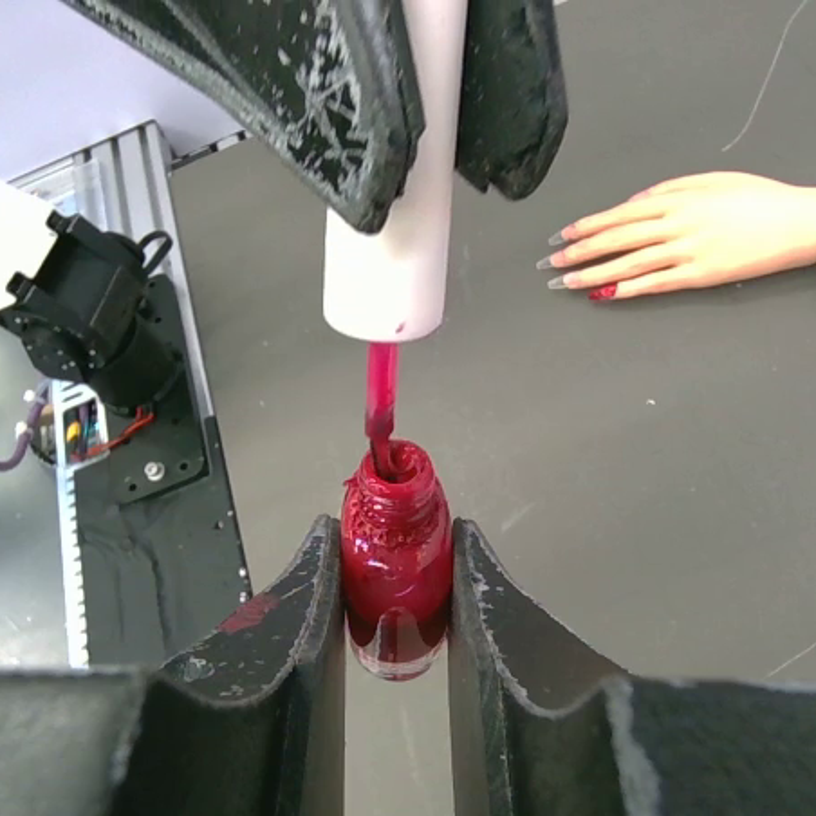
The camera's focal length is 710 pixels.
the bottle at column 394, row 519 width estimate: 1.9 cm
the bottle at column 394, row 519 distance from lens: 11.4 cm
